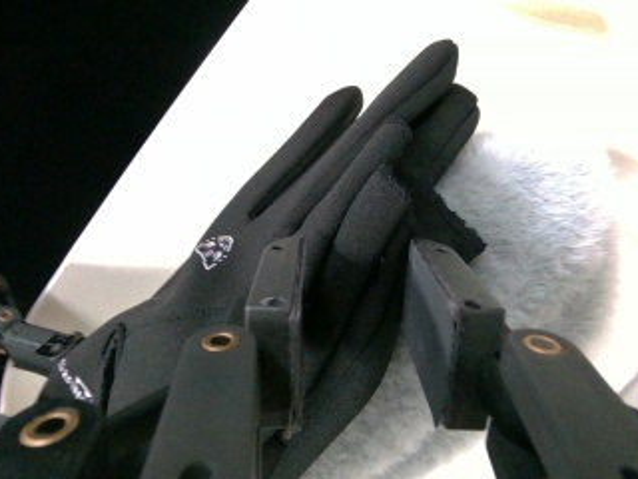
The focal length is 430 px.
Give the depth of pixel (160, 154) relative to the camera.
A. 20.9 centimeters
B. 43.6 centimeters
A. 20.9 centimeters
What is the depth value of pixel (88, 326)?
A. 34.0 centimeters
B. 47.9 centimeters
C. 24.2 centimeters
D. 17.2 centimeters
C. 24.2 centimeters
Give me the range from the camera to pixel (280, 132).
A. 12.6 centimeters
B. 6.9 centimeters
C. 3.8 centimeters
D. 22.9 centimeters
D. 22.9 centimeters
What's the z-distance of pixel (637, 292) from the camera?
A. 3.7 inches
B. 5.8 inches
B. 5.8 inches
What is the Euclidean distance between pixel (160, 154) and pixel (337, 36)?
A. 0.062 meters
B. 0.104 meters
B. 0.104 meters
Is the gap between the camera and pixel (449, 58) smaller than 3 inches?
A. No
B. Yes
A. No
